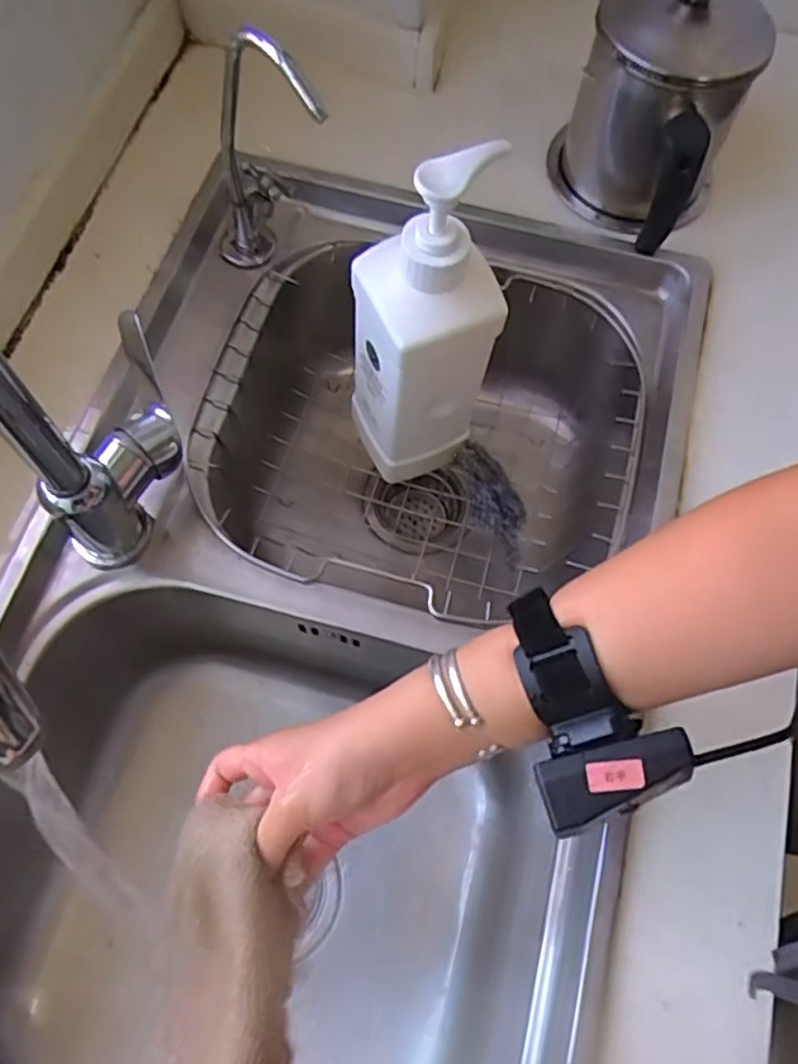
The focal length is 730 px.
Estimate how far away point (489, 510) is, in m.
0.59
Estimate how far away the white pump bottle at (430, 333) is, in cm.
49.1
